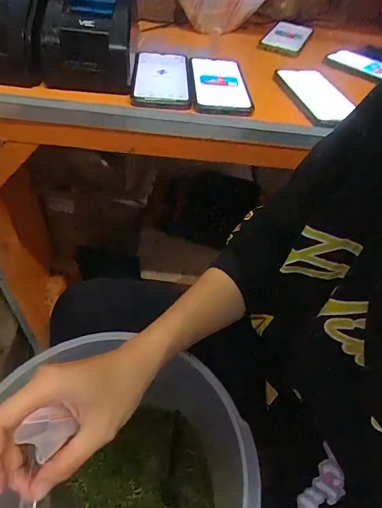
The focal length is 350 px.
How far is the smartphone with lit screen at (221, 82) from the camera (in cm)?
51.0
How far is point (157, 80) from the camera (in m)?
0.49
